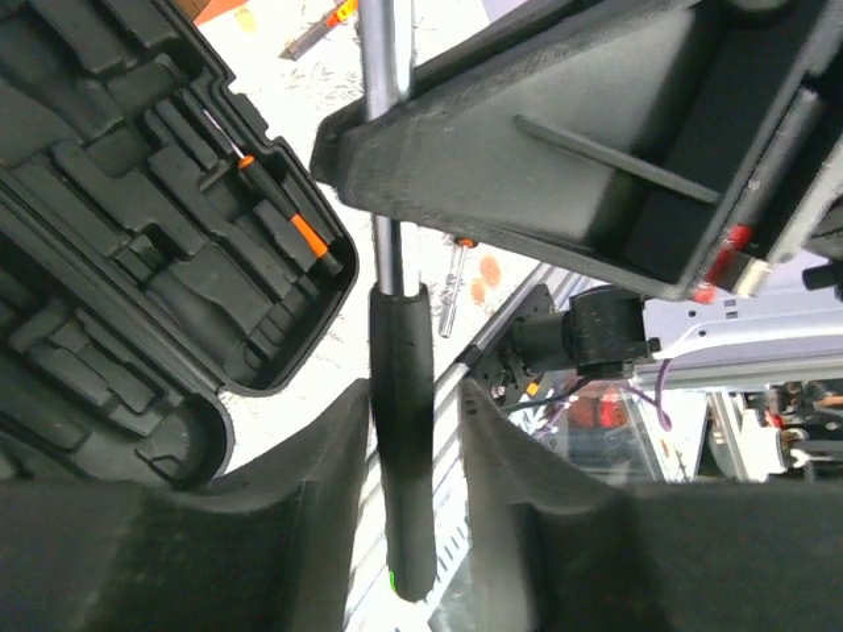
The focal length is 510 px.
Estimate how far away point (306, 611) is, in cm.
7.0
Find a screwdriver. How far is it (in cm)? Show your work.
Pixel: (250, 167)
Opposite edges: (204, 114), (339, 271)
Span in the image = sqrt((339 - 204)^2 + (271 - 114)^2) = 207 px
True span ≈ 12.6 cm
Depth = focal length * true span / span in the image = 510 * 12.6 / 207 = 31.0 cm
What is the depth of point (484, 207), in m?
0.101
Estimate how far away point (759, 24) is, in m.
0.101
